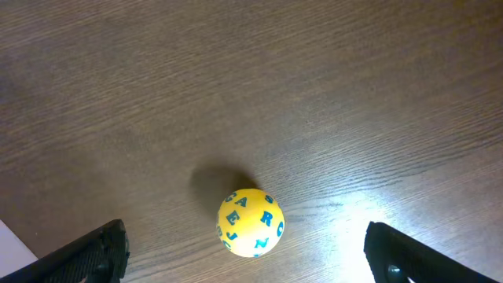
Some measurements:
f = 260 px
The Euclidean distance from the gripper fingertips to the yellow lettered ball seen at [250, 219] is 137 millimetres.
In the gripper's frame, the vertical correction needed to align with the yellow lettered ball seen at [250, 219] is 88 millimetres down.
